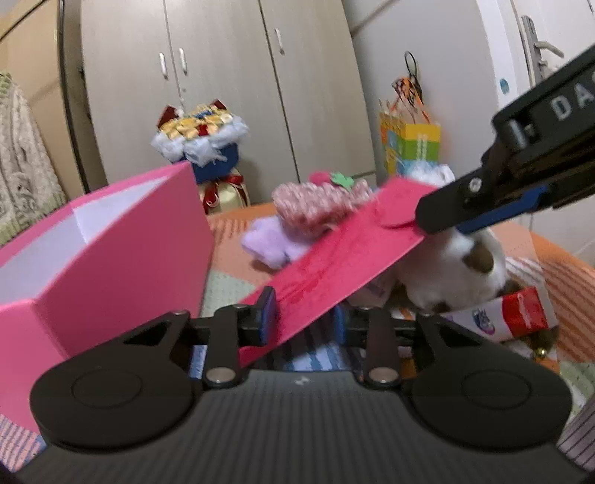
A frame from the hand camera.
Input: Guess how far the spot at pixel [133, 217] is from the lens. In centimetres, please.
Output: 14.2 cm
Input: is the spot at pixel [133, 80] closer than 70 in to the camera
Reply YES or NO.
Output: YES
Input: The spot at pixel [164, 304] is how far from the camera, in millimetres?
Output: 159 mm
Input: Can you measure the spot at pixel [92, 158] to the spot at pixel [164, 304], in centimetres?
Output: 120.5 cm
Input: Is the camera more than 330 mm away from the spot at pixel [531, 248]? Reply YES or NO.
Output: NO
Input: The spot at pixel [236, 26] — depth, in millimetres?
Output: 800 mm
